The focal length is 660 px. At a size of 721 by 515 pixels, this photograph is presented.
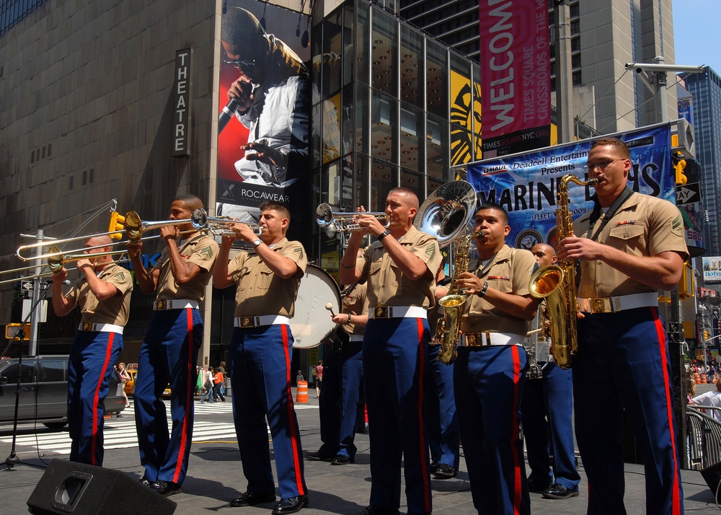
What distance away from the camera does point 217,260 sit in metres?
5.83

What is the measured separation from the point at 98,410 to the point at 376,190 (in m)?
27.3

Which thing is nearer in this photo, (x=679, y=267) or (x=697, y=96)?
(x=679, y=267)

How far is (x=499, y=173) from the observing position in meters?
9.52

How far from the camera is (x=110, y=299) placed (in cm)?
639

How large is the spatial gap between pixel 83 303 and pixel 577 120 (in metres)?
39.8

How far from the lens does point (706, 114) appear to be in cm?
7100

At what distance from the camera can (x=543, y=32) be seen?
1049cm

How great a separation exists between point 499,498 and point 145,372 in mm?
3265

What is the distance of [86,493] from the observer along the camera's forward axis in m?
3.66

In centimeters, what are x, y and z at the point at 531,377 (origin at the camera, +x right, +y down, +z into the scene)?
(170, 120, 661)

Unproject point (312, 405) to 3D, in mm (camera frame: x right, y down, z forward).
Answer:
(-1734, 5332, 23922)

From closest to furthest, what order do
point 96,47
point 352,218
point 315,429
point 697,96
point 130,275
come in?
point 352,218 → point 130,275 → point 315,429 → point 96,47 → point 697,96

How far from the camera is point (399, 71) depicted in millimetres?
34531

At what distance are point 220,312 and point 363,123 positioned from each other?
39.1 feet

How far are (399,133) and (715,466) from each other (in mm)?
29871

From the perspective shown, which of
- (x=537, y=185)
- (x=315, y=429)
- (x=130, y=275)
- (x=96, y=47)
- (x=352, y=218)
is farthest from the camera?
(x=96, y=47)

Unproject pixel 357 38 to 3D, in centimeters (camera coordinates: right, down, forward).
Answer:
(-13, -1089, 3291)

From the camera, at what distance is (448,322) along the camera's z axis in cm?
481

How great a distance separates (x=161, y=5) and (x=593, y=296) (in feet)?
127

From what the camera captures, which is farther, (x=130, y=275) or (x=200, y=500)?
(x=130, y=275)

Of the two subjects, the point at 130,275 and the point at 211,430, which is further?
the point at 211,430

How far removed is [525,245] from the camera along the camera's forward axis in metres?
9.30
